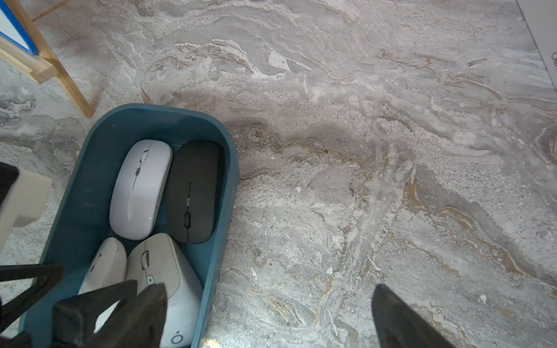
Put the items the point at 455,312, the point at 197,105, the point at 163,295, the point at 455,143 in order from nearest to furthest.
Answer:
the point at 163,295
the point at 455,312
the point at 455,143
the point at 197,105

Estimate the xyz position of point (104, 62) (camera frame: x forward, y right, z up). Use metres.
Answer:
(0.333, -0.263, 0.158)

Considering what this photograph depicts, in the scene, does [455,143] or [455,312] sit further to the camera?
[455,143]

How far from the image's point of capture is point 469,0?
0.302 m

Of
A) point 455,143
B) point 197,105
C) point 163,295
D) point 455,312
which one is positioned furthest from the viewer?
point 197,105

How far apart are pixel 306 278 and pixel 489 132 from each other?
0.253 m

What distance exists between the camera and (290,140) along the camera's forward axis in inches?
11.20

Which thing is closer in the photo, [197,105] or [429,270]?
[429,270]

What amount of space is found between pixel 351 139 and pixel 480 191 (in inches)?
5.56

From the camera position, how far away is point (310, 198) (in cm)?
26.9

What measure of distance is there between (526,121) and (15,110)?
67.4cm

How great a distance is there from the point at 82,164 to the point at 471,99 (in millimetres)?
434

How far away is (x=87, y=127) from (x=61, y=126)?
4.2cm

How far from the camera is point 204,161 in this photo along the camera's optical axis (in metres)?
0.258

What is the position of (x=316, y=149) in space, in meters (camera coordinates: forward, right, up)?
(0.280, 0.044, 0.028)

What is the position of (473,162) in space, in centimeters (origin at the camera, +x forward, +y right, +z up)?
(26.2, 21.3, 1.2)

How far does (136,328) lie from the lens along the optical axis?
0.246 ft

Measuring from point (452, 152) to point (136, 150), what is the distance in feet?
1.187

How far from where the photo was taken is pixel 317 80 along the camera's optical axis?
297 millimetres

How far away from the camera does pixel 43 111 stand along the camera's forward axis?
12.79 inches

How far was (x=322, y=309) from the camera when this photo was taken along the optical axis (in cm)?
24.6

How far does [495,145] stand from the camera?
264 mm

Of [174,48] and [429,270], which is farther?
[174,48]
